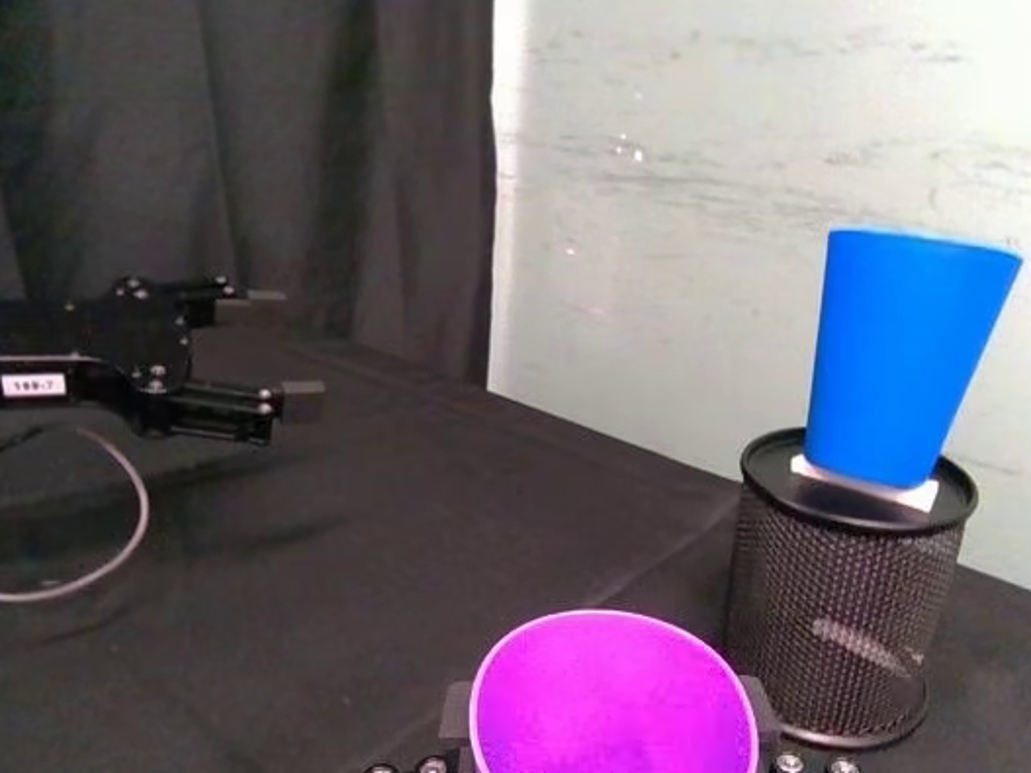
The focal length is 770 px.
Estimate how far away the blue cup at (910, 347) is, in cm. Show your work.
Physical span ≈ 8.2 cm
Opposite edges: (891, 486), (926, 238)
Apparent span = √((926 - 891)² + (486 - 238)²) = 250 px
Distance from the camera = focal length · physical span / apparent span = 770 · 8.2 / 250 = 25.3 cm
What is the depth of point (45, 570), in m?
0.366
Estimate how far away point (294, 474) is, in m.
0.483
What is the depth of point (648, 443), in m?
0.913
